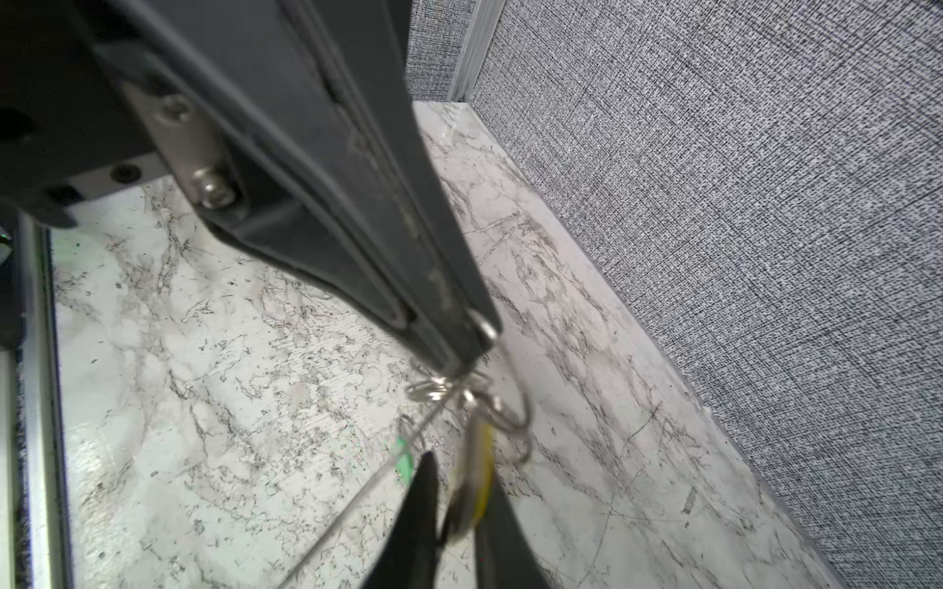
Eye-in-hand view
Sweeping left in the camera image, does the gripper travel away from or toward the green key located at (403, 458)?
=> toward
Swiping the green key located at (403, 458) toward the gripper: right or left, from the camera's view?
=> right
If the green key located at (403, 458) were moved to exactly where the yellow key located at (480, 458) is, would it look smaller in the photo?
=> no
